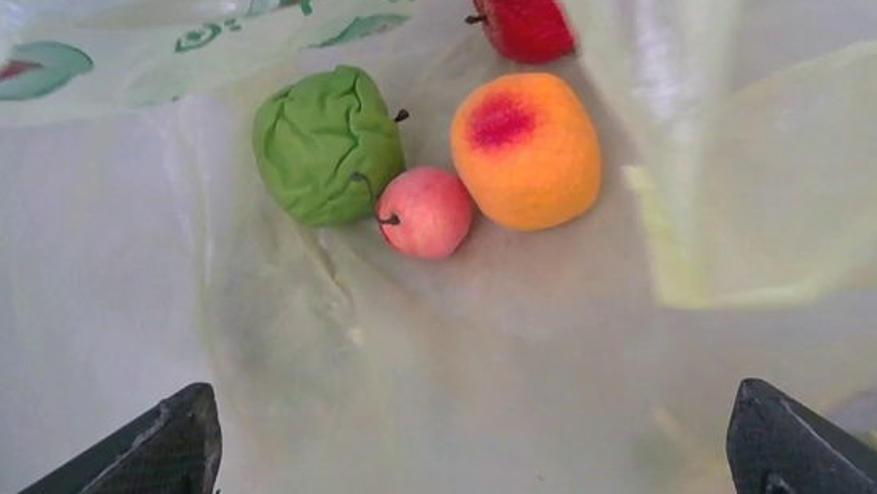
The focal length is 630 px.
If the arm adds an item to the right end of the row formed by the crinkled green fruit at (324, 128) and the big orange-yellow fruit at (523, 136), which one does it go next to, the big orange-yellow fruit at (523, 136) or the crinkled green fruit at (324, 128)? the big orange-yellow fruit
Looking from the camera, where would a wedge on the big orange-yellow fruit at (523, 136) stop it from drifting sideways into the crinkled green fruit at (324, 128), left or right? left
